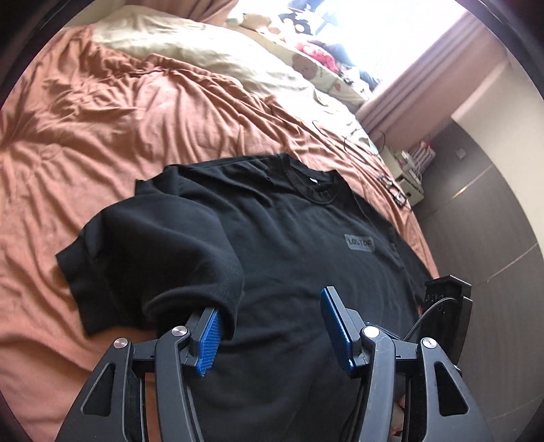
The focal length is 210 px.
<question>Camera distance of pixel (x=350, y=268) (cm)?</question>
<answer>Roughly 38.4 centimetres.</answer>
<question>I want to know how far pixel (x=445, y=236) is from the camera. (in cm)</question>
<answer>About 121.7 centimetres from the camera.</answer>
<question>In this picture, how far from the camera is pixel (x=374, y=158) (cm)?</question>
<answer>78.2 centimetres from the camera.</answer>
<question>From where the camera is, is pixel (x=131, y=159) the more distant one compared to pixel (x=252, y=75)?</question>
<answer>No</answer>
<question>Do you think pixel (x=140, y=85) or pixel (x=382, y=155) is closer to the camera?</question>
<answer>It looks like pixel (x=140, y=85) is nearer.</answer>
